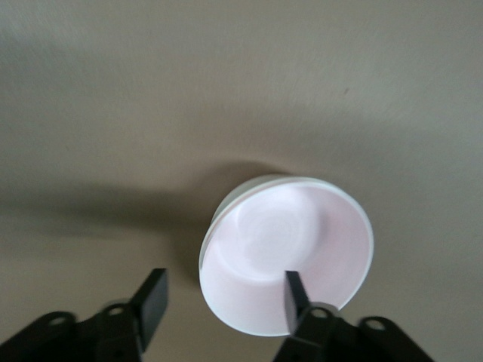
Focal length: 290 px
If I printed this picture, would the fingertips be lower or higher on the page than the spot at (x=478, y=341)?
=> The fingertips are higher in the picture.
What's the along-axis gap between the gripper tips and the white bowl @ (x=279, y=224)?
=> The white bowl @ (x=279, y=224) is 6 centimetres ahead.
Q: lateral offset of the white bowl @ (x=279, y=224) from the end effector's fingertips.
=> Roughly 4 centimetres right for the white bowl @ (x=279, y=224).
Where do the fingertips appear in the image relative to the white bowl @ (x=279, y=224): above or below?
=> The fingertips appear below the white bowl @ (x=279, y=224) in the image.
